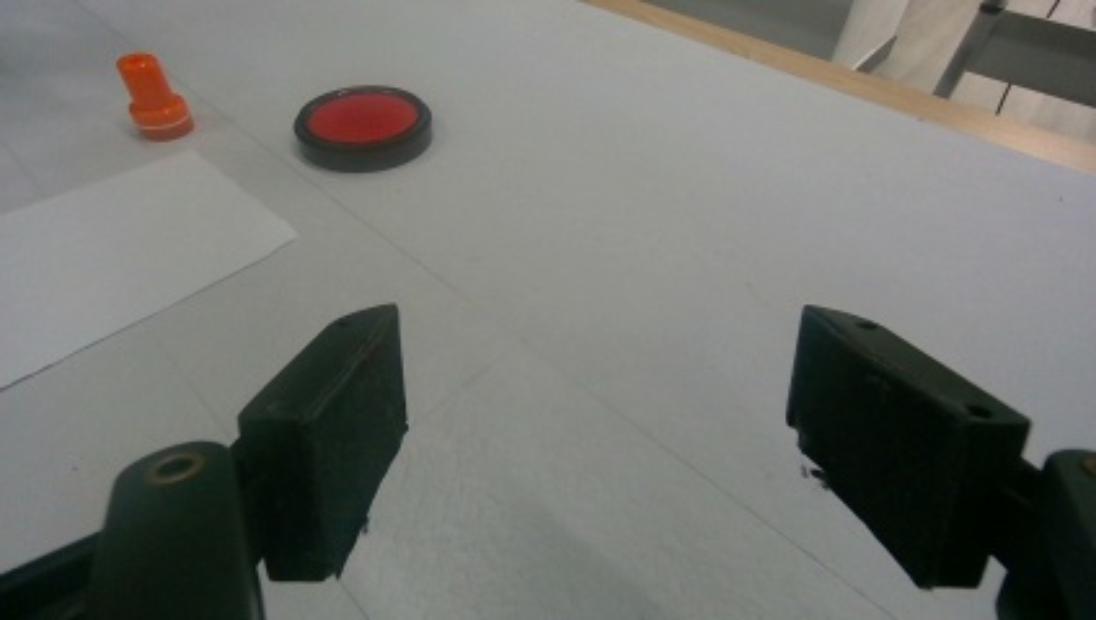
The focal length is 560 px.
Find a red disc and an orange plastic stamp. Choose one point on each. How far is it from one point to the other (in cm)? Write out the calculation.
Red disc: at (363, 117), depth ≈ 28.8 cm
Orange plastic stamp: at (158, 109), depth ≈ 28.0 cm
Difference across the image ≈ 10.1 cm
Depth difference = 28.8 − 28.0 = 0.8 cm
Total distance = √(difference across the image² + depth difference²) = √(10.1² + 0.8²) = 10.1 cm
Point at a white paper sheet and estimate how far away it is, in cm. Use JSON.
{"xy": [115, 249], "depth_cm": 22.9}
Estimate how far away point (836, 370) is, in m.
0.086
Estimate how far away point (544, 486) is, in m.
0.164
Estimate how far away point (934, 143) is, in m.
0.316
